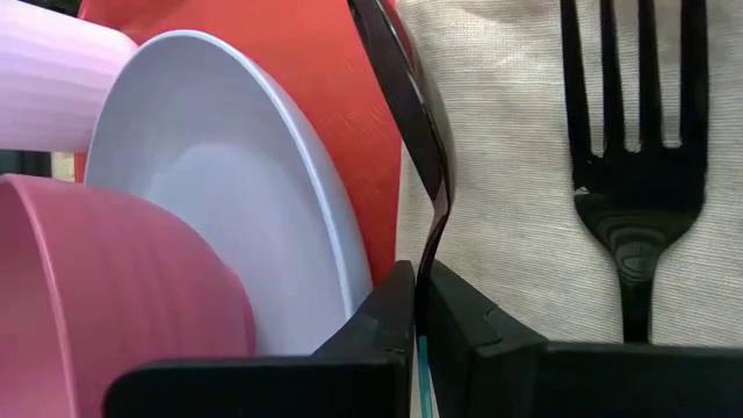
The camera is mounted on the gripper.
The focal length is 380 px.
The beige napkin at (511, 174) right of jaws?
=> Yep
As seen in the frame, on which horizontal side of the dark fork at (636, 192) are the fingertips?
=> Left
